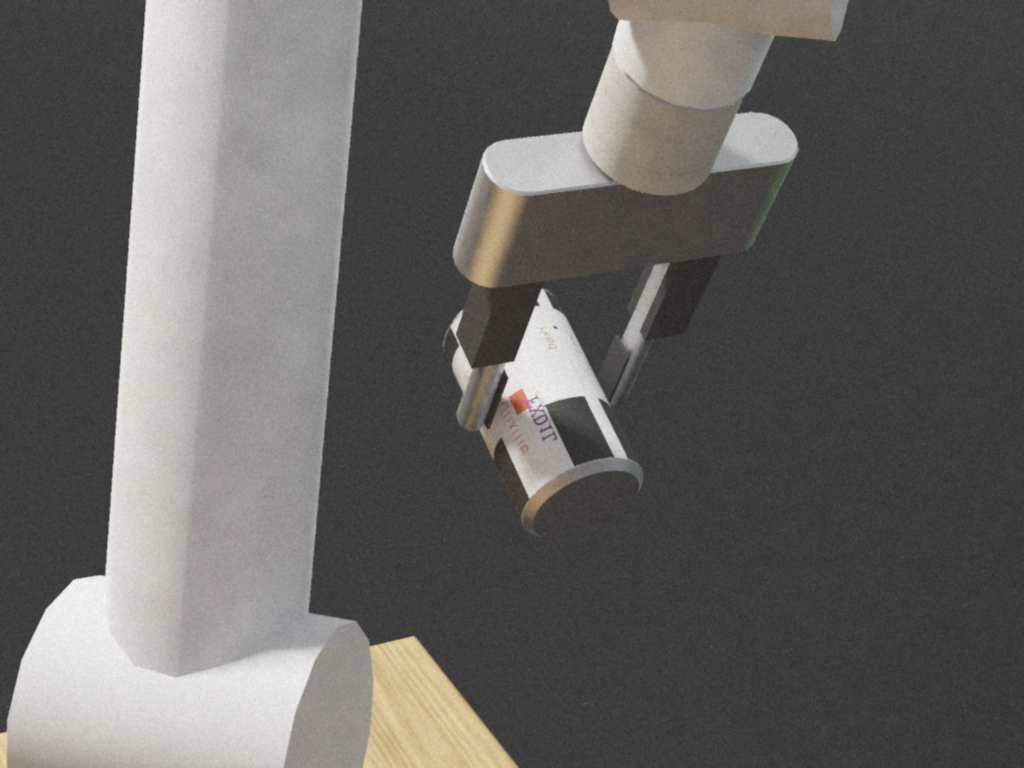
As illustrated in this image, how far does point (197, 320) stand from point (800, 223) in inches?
112.10

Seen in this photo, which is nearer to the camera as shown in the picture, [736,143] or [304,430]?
[304,430]

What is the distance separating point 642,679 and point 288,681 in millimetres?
1530

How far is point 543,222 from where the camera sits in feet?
2.814

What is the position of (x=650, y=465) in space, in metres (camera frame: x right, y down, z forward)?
(0.178, 0.105, 2.519)

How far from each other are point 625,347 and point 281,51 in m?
0.465

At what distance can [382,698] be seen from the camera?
0.948 metres

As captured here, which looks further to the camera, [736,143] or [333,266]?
[736,143]

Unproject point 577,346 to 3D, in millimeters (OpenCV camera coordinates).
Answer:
(34, -19, 1018)

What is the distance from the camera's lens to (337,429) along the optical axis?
102.02 inches

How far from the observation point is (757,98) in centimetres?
399.5

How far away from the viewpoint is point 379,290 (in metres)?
3.027

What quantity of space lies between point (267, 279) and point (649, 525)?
6.031 feet

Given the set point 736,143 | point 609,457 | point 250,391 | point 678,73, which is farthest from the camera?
point 609,457

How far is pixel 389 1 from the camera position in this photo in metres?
4.638

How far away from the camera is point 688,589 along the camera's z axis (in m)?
2.243

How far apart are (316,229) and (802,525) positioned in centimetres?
187.1

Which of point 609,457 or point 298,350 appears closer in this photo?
point 298,350

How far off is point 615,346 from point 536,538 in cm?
135.5

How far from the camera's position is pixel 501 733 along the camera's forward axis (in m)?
1.981

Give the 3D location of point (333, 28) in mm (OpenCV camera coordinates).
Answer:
(-51, -102, 563)

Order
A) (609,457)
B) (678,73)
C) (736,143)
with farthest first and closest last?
1. (609,457)
2. (736,143)
3. (678,73)

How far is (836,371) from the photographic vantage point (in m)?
2.795
